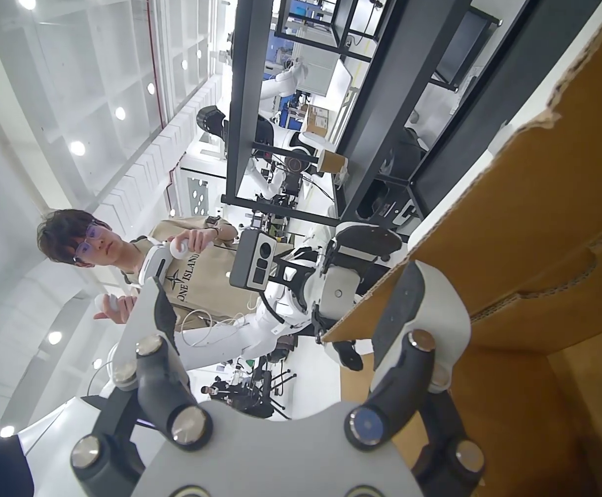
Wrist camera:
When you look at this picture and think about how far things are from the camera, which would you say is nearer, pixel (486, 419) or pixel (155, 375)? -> Pixel (155, 375)
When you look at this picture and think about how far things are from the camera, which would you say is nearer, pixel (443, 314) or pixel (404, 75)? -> Pixel (443, 314)
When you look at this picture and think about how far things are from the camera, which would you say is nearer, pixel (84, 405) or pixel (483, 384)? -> Pixel (483, 384)
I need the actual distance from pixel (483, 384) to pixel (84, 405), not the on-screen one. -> 52.6 centimetres
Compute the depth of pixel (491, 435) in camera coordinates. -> 18.7 centimetres
